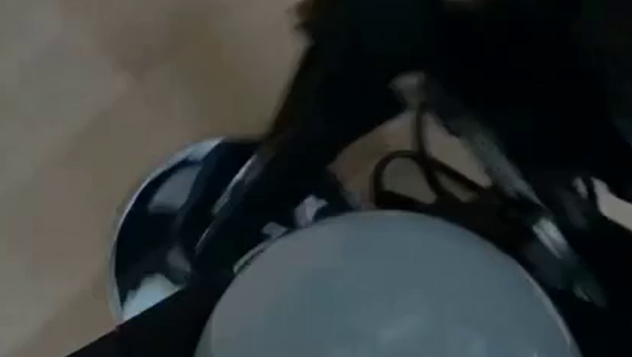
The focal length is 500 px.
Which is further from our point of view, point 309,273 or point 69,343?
point 69,343

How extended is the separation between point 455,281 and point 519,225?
73mm

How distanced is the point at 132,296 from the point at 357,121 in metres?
0.115

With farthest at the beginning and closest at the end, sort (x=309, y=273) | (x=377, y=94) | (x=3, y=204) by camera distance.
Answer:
(x=3, y=204) > (x=377, y=94) > (x=309, y=273)

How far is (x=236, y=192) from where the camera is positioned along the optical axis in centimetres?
14.0

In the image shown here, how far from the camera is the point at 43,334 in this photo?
0.182m

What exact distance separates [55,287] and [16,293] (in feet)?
0.044

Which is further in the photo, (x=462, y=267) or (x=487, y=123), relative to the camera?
(x=487, y=123)

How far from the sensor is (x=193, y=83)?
0.639 ft

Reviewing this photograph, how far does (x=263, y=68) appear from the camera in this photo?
0.204 meters

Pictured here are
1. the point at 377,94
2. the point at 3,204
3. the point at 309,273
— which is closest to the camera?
the point at 309,273

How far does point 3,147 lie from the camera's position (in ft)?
0.575

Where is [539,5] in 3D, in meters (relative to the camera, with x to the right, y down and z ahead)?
(0.044, -0.034, 0.100)

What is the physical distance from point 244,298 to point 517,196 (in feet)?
0.294

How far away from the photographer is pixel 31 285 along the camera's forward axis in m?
0.180

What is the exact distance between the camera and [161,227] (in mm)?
183

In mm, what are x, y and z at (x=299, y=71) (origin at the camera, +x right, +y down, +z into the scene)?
(-4, -26, 122)

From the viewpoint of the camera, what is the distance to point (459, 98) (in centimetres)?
12.1

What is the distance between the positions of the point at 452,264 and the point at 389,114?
58 mm

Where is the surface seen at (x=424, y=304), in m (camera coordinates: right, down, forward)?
(0.014, 0.017, 0.066)

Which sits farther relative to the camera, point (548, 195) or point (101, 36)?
point (101, 36)

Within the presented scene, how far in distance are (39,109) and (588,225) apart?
7.18 inches

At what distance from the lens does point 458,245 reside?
7.3 centimetres
